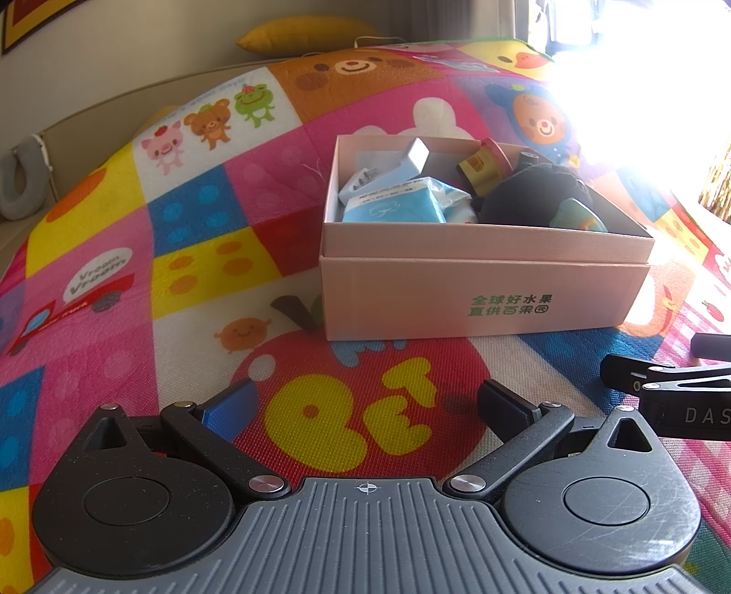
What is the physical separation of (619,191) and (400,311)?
426 mm

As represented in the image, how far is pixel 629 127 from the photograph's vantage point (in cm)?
40.2

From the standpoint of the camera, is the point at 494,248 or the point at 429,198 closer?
the point at 494,248

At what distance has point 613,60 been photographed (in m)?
1.499

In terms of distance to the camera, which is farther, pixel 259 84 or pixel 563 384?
pixel 259 84

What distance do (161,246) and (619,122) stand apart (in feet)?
2.234

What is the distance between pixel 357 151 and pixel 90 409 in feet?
0.971

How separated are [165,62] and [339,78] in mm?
985

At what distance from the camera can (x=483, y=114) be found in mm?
350

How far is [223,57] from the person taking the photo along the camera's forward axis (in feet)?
2.832

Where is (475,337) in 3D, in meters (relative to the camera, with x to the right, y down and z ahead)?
(0.063, 0.021, 0.192)

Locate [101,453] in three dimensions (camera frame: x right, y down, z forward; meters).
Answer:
(-0.060, 0.035, 0.055)

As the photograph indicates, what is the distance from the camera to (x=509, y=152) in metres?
0.296

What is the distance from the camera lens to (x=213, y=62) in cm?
86.3

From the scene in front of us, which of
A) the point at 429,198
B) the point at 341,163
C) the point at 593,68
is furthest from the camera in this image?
the point at 593,68

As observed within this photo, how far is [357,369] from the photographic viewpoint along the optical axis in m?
0.174

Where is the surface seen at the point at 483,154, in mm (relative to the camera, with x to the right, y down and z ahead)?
(104, -131, 274)

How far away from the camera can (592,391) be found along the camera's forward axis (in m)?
0.156

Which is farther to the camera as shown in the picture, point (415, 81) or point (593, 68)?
point (593, 68)

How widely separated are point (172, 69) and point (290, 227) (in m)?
1.090

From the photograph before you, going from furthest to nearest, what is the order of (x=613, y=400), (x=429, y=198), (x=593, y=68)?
(x=593, y=68) > (x=429, y=198) > (x=613, y=400)

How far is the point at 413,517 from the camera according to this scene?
51 mm

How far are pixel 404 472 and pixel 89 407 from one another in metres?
0.178
